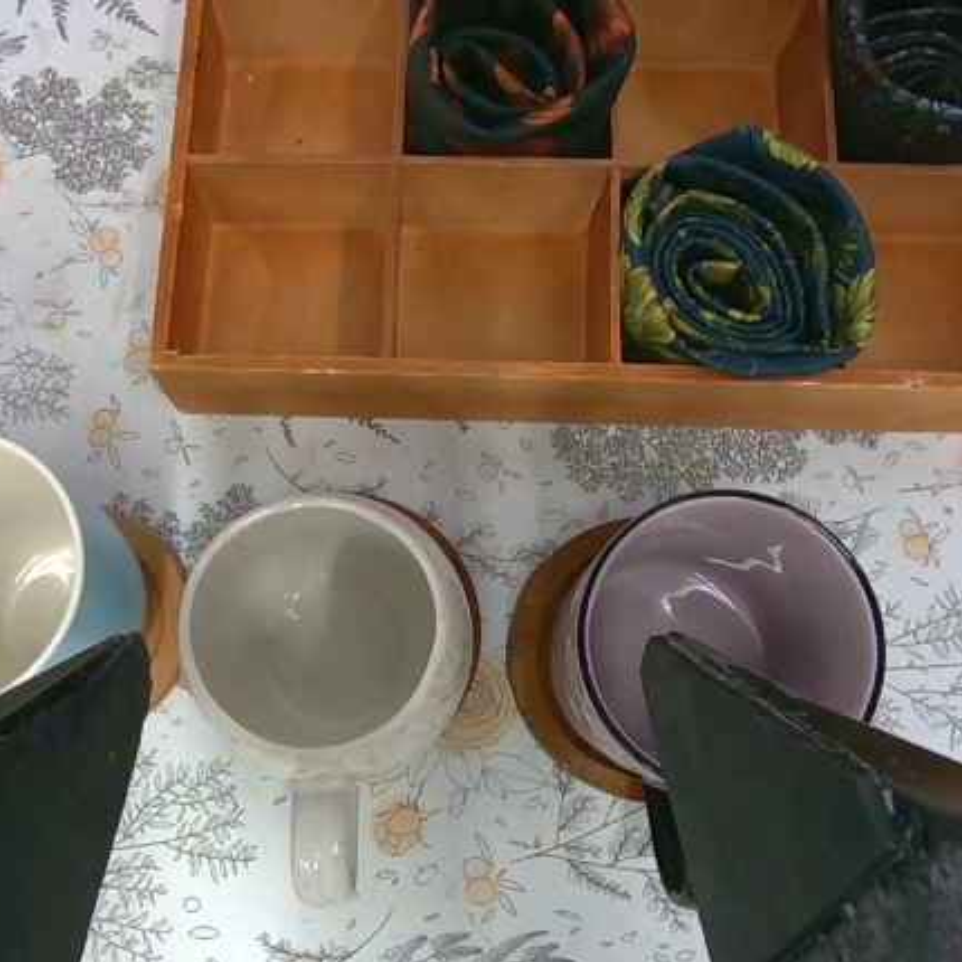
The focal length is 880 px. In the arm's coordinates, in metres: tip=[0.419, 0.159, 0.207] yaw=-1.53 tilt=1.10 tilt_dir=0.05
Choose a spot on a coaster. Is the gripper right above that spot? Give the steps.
Coaster: pixel (529, 649)
Where the gripper would land: (411, 692)
Offset right in the picture ≈ 0.042 m
Offset up in the picture ≈ 0.020 m
Picture right, in the arm's axes = (cos(yaw), sin(yaw)) = (cos(-1.53), sin(-1.53)) = (0.041, -0.999)
Picture up, in the arm's axes = (-sin(yaw), cos(yaw)) = (0.999, 0.041)
Move = offset right × picture right + offset up × picture up = 0.042 × (0.041, -0.999) + 0.020 × (0.999, 0.041) = (0.022, -0.041) m
New position = tip + move = (0.419, 0.159) + (0.022, -0.041) = (0.441, 0.118) m
Distance to move = √(0.022² + (-0.041)²) = 0.047 m
Lined up (within 0.02 m)? 0.047 ≥ 0.02, so no
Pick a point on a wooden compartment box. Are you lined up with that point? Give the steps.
Wooden compartment box: pixel (350, 274)
Where the gripper would land: (411, 692)
Offset right in the picture ≈ -0.028 m
Offset up in the picture ≈ 0.182 m
Picture right, in the arm's axes = (cos(yaw), sin(yaw)) = (cos(-1.53), sin(-1.53)) = (0.041, -0.999)
Picture up, in the arm's axes = (-sin(yaw), cos(yaw)) = (0.999, 0.041)
Move = offset right × picture right + offset up × picture up = -0.028 × (0.041, -0.999) + 0.182 × (0.999, 0.041) = (0.181, 0.035) m
New position = tip + move = (0.419, 0.159) + (0.181, 0.035) = (0.600, 0.194) m
Distance to move = √(0.181² + 0.035²) = 0.184 m
Lined up (within 0.02 m)? 0.184 ≥ 0.02, so no
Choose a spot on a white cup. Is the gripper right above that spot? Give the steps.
White cup: pixel (325, 627)
Where the gripper would land: (411, 692)
Offset right in the picture ≈ -0.036 m
Offset up in the picture ≈ 0.030 m
Picture right, in the arm's axes = (cos(yaw), sin(yaw)) = (cos(-1.53), sin(-1.53)) = (0.041, -0.999)
Picture up, in the arm's axes = (-sin(yaw), cos(yaw)) = (0.999, 0.041)
Move = offset right × picture right + offset up × picture up = -0.036 × (0.041, -0.999) + 0.030 × (0.999, 0.041) = (0.028, 0.037) m
New position = tip + move = (0.419, 0.159) + (0.028, 0.037) = (0.447, 0.196) m
Distance to move = √(0.028² + 0.037²) = 0.046 m
Lined up (within 0.02 m)? 0.046 ≥ 0.02, so no
